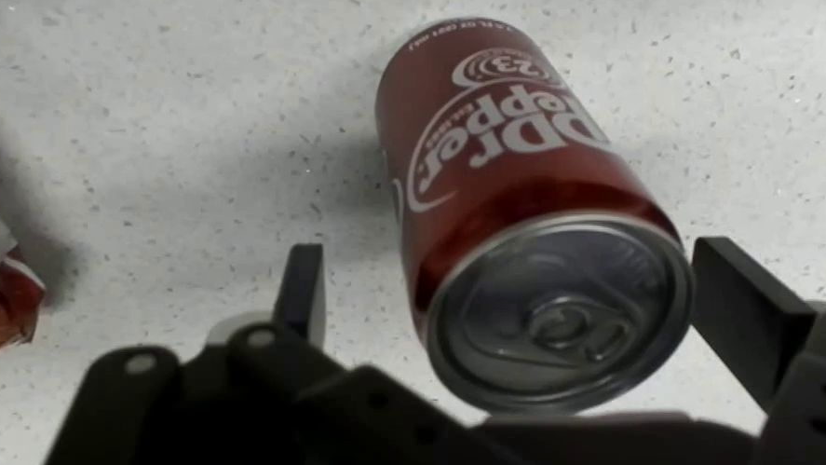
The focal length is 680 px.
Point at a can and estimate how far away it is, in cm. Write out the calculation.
Location: (545, 263)
Opposite edges: (400, 236), (645, 190)
Span in pixels = sqrt((645 - 400)^2 + (236 - 190)^2) = 249 px
Real span ≈ 4.9 cm
Distance from the camera = focal length * real span / span in pixels = 680 * 4.9 / 249 = 13.4 cm
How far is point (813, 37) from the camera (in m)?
0.220
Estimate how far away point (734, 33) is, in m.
0.217
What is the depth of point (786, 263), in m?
0.273
